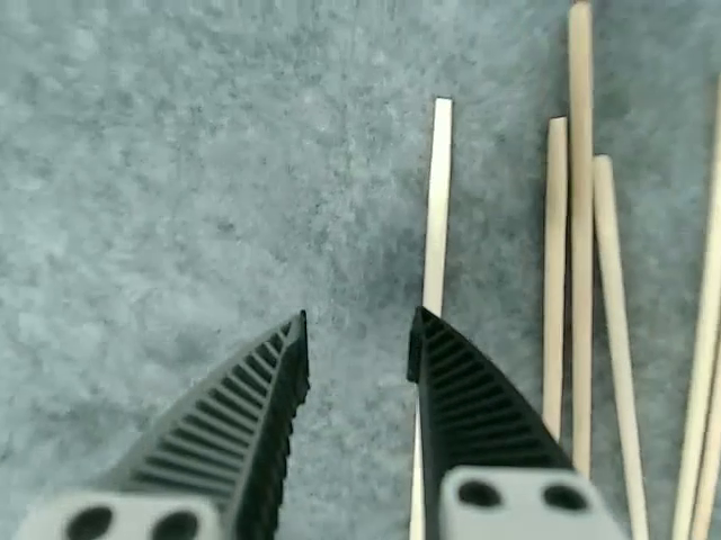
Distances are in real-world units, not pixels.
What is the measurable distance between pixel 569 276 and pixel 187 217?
0.12 meters

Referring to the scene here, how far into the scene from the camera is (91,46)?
141mm

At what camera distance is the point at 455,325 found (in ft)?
0.54

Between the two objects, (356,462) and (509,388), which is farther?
(356,462)

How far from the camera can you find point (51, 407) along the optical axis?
169mm

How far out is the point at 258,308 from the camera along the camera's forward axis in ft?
0.53

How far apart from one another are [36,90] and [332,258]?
9.6 cm

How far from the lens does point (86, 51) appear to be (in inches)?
5.55

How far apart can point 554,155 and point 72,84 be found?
0.14 metres

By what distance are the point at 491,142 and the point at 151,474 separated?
0.12 metres

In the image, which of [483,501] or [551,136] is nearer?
[483,501]

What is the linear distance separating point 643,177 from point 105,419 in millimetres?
186

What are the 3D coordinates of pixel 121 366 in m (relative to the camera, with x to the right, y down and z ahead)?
(-0.074, 0.032, 0.165)

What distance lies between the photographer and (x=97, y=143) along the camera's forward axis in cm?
14.7

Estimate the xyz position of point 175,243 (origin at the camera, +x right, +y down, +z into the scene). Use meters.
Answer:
(-0.053, -0.007, 0.155)

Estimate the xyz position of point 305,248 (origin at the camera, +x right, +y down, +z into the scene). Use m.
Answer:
(-0.014, -0.005, 0.156)

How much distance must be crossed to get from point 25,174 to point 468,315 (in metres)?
0.14

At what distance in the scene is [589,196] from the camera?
0.15m

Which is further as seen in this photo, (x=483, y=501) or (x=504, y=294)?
(x=504, y=294)

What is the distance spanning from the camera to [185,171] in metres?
0.15

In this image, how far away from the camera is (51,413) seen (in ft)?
0.56
